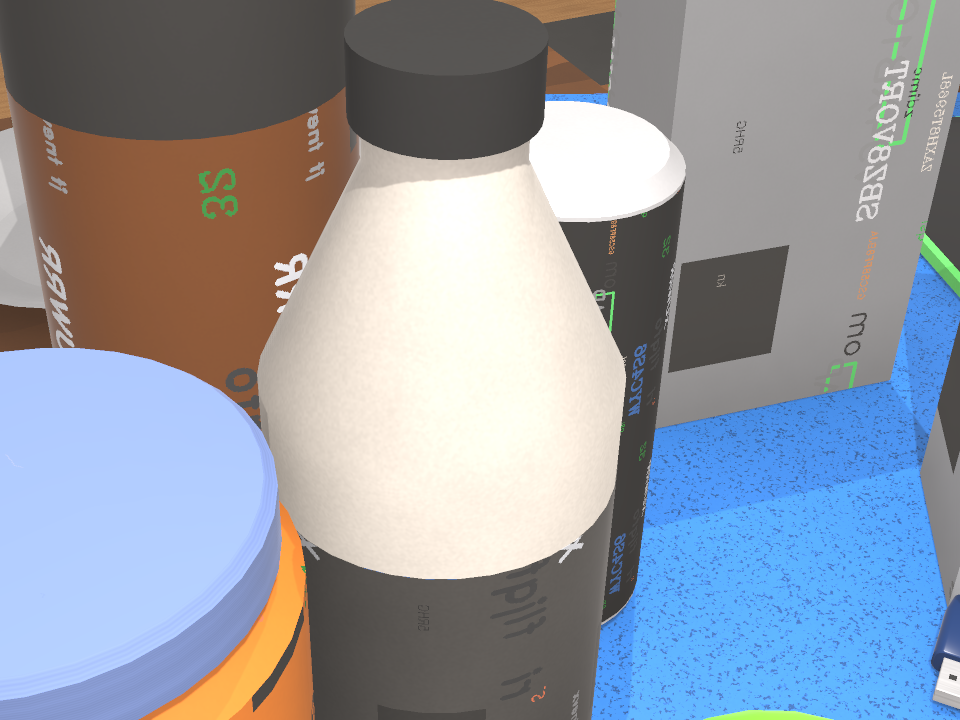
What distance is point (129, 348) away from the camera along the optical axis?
1.043 ft

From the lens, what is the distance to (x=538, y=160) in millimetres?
318

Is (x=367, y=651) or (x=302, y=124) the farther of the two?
(x=302, y=124)

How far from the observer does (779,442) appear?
1.491 feet

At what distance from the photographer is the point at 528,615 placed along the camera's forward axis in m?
0.243

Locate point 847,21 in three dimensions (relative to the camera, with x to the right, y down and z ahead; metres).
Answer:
(0.100, -0.092, 0.394)

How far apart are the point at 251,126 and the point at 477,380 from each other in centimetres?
9.9

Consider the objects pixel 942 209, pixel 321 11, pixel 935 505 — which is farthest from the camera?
pixel 942 209

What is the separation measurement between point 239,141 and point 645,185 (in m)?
0.087

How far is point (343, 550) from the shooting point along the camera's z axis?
0.234m

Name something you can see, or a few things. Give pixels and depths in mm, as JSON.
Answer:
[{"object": "bottle", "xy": [446, 391], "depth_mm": 218}]

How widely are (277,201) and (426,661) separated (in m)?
0.109

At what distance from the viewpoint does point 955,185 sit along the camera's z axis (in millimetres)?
580

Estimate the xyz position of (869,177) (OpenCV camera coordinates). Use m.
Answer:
(0.116, -0.054, 0.429)

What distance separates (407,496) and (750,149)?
0.721 ft

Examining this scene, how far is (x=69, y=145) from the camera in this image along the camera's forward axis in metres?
0.293

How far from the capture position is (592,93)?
662mm

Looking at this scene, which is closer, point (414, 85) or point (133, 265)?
point (414, 85)
